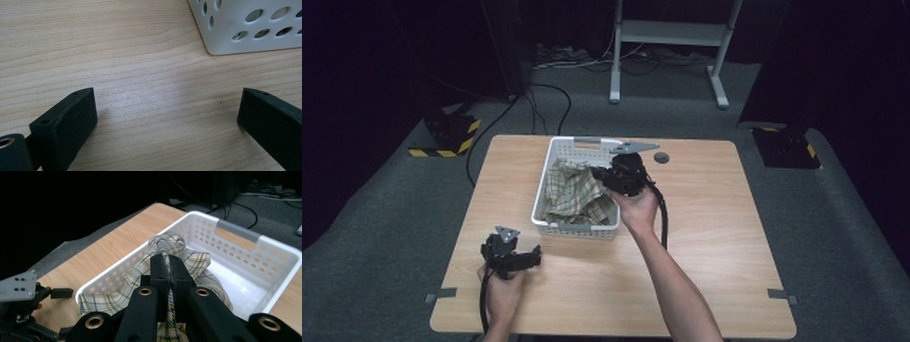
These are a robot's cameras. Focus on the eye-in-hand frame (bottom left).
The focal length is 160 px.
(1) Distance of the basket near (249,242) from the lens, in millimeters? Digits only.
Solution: 295
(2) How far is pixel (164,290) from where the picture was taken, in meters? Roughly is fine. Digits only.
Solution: 0.08
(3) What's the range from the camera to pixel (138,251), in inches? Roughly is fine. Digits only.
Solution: 11
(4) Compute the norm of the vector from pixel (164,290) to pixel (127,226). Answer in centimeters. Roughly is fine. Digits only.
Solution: 43
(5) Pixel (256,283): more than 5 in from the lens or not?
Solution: Yes.
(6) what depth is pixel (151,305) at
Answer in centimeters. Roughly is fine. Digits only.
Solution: 6
